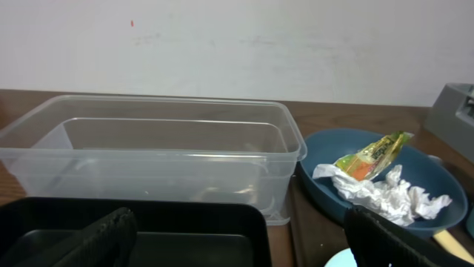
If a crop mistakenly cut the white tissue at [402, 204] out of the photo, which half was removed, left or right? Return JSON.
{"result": "right"}
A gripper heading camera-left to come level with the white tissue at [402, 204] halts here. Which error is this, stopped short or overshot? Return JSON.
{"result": "overshot"}
